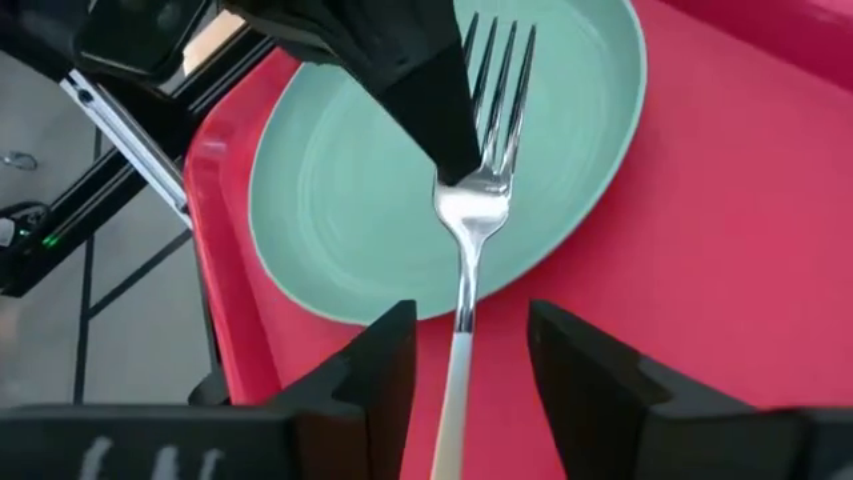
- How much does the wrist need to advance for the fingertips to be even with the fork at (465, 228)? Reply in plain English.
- Counting only the direction the gripper points, the fork at (465, 228) is ahead of the jaw tips by 1.3in.
